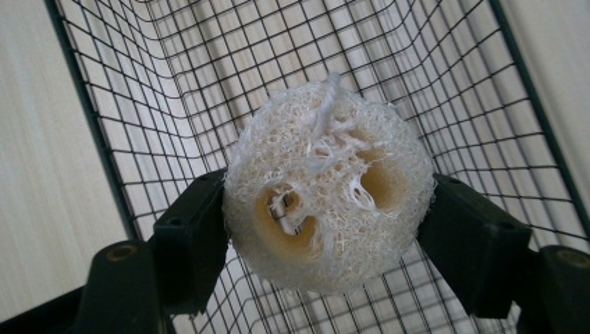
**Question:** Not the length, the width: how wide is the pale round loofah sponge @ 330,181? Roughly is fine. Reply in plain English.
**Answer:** The span of the pale round loofah sponge @ 330,181 from edge to edge is 5 centimeters.

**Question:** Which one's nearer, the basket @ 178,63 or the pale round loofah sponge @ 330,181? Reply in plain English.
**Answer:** Of the basket @ 178,63 and the pale round loofah sponge @ 330,181, the lower depth value goes to the pale round loofah sponge.

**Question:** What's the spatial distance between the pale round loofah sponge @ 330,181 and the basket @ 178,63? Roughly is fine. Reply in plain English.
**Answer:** The real-world distance between the pale round loofah sponge @ 330,181 and the basket @ 178,63 is approximately 16 centimeters.

